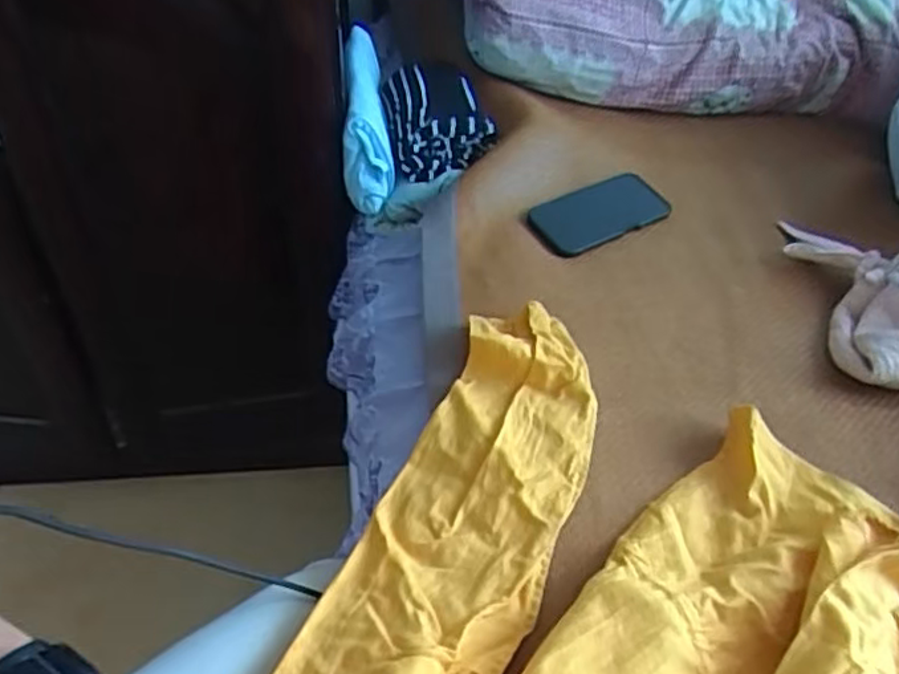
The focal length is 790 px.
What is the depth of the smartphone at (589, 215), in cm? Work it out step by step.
Edges: (537, 238), (656, 191)
Actual size across the line of sight ≈ 14.8 cm
Size in pixels = √((656 - 537)² + (238 - 191)²) = 128 px
Distance from the camera = focal length × actual size / size in pixels = 790 × 14.8 / 128 = 91.3 cm
